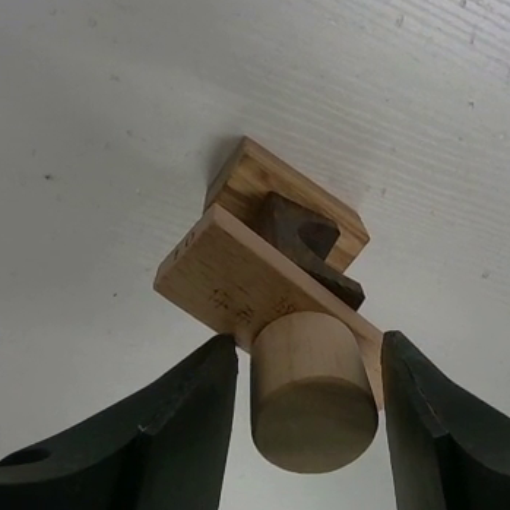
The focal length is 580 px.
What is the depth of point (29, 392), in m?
0.271
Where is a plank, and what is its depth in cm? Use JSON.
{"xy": [224, 273], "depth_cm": 14.4}
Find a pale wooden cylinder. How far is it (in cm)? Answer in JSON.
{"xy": [314, 412], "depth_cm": 12.8}
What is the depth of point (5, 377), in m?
0.265
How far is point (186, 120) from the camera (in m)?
0.225
